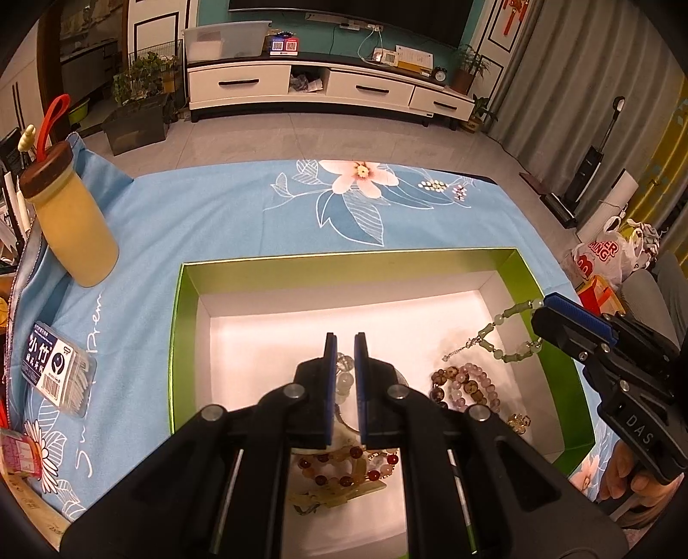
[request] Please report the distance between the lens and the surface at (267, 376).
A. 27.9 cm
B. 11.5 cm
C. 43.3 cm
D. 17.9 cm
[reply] D.
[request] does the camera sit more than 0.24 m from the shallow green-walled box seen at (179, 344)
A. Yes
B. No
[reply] B.
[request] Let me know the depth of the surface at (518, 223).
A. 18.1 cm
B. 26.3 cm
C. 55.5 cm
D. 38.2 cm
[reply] D.
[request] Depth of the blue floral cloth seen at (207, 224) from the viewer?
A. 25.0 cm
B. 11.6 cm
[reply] A.
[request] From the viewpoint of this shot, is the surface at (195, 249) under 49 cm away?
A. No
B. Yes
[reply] B.
